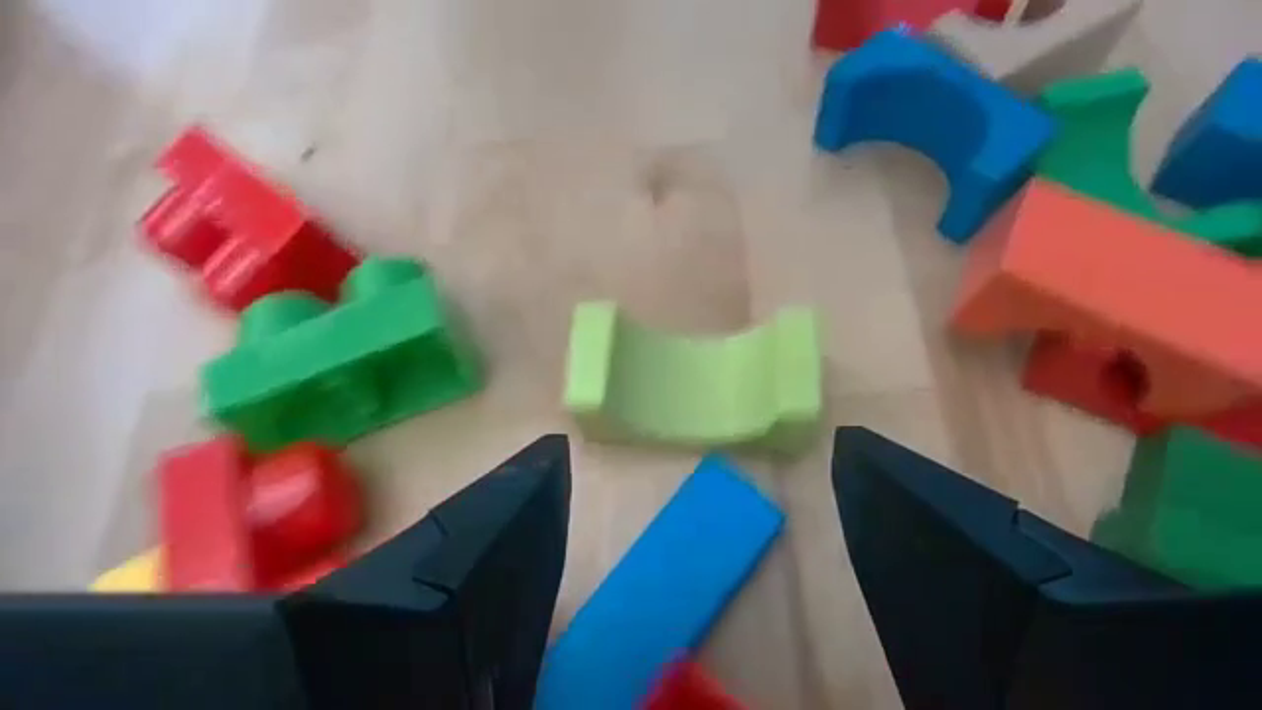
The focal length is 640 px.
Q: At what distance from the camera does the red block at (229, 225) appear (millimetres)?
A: 185 mm
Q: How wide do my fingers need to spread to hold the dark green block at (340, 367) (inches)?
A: 1.7 in
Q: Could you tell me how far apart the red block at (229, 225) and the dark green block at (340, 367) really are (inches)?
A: 2.6 in
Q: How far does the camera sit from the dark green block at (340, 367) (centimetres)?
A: 16.0 cm
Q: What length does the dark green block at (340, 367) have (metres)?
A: 0.063 m
